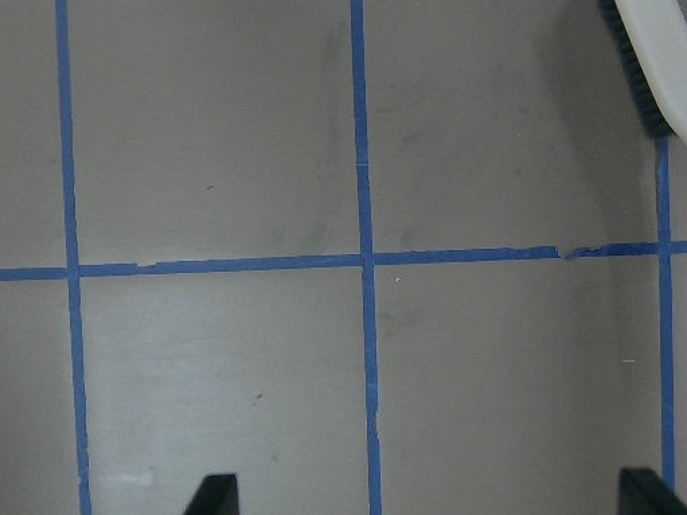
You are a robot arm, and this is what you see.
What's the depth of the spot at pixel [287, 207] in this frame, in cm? 51.2 cm or so.
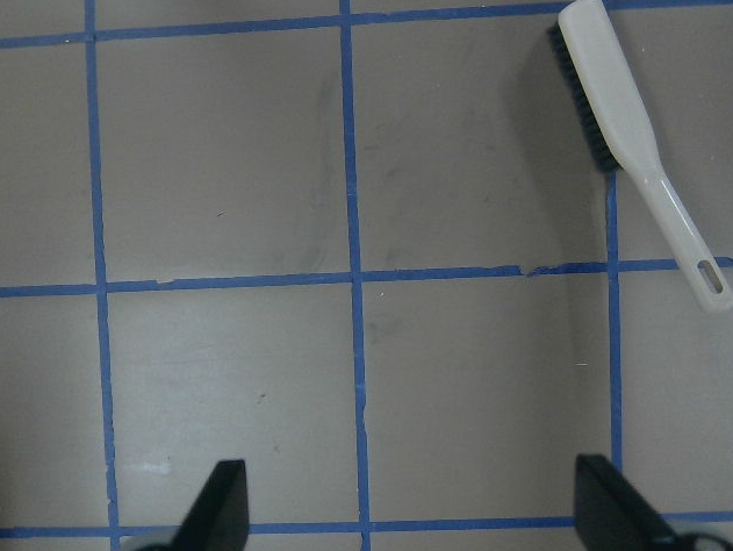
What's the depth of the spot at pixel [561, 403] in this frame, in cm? 50.3 cm or so.
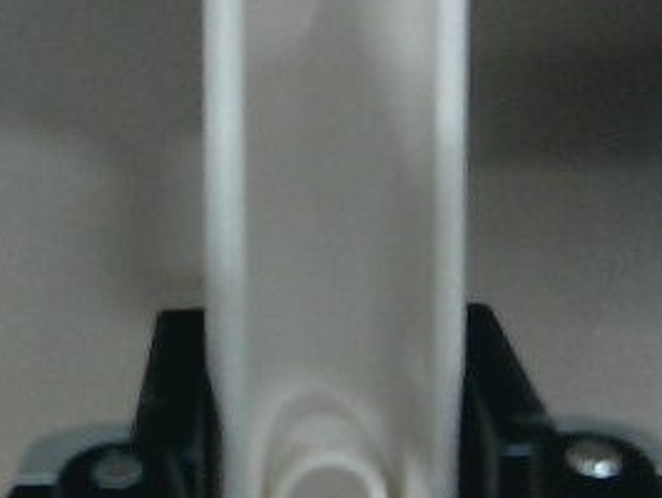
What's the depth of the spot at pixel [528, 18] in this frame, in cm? 20.5 cm or so.
